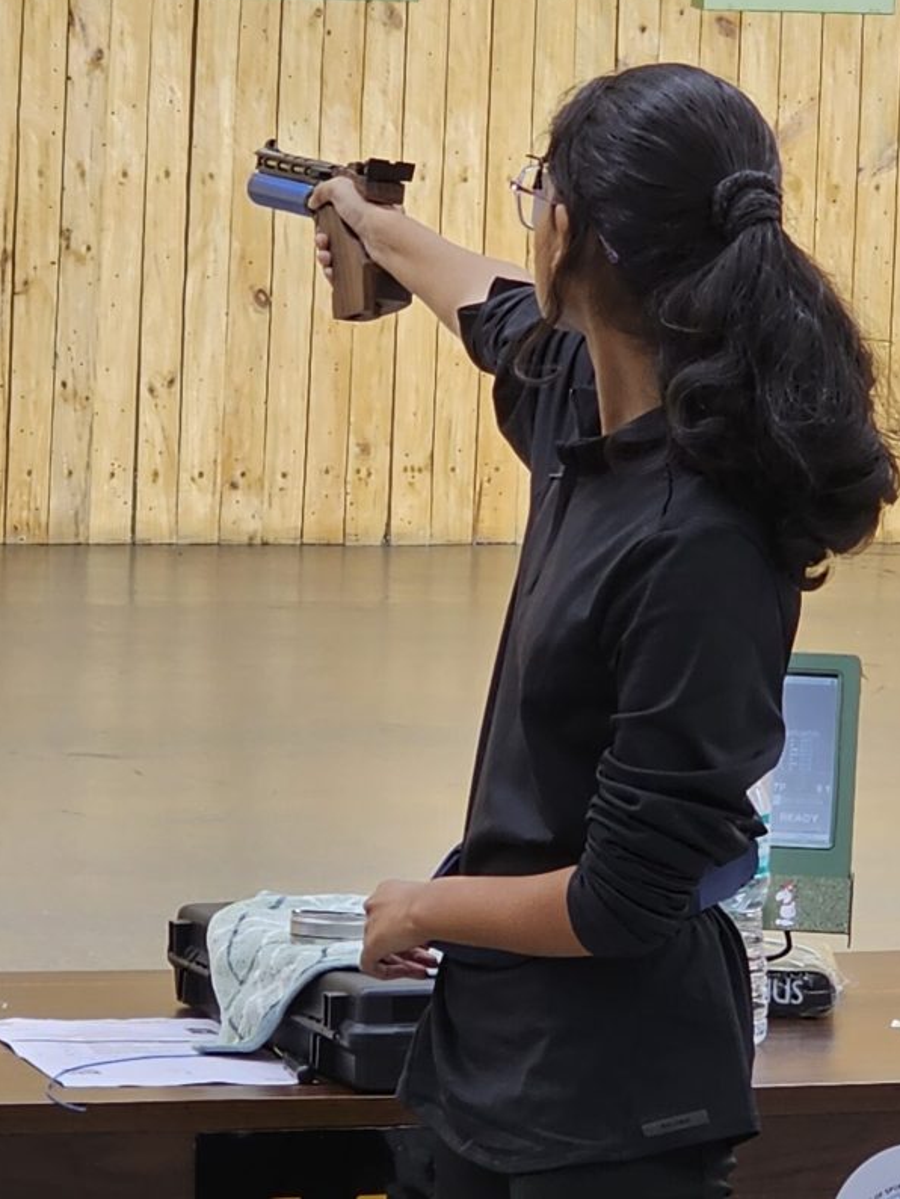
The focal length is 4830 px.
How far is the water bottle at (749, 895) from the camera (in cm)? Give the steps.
Edges: (761, 779), (756, 1047)
Physical size ≈ 23.1 cm
Size in the image = √((761 - 756)² + (1047 - 779)²) = 268 px
Depth = focal length · physical size / size in the image = 4830 · 23.1 / 268 = 416.3 cm
